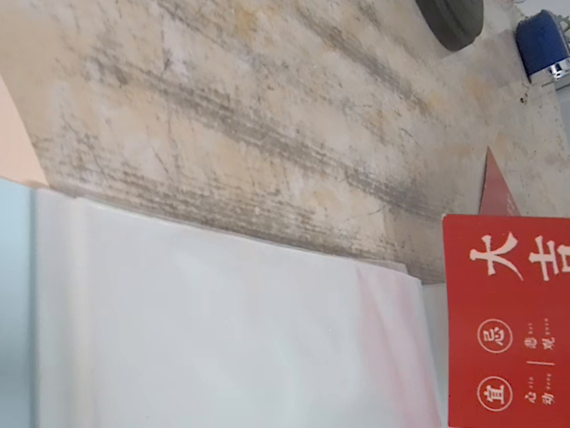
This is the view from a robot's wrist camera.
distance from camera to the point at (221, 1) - 0.220 m
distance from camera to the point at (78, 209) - 0.128 m
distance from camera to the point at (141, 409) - 0.126 m
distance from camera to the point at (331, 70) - 0.286 m
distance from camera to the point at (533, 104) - 0.672 m
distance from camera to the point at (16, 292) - 0.108 m
